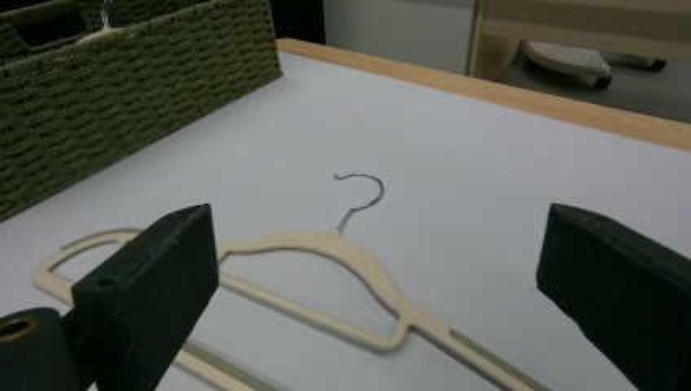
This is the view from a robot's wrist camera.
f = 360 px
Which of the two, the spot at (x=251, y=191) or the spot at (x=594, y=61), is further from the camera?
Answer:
The spot at (x=594, y=61).
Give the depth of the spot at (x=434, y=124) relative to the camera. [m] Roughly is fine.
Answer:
0.39 m.
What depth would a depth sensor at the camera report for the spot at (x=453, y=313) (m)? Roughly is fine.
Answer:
0.23 m.
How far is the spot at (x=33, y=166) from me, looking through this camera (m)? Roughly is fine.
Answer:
0.33 m.
